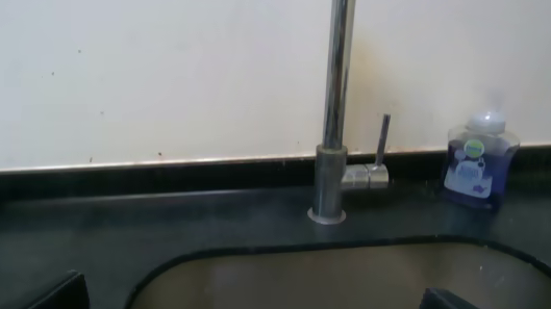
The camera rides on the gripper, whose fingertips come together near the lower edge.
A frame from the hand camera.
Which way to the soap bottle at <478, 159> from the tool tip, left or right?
right
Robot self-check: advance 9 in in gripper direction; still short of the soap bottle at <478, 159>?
yes
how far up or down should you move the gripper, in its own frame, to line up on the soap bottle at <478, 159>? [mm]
down by 107 mm
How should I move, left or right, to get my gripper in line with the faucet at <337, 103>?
right
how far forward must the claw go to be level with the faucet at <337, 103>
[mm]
~299 mm
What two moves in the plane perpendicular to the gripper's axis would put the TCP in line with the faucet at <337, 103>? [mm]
right by 88 mm and down by 29 mm
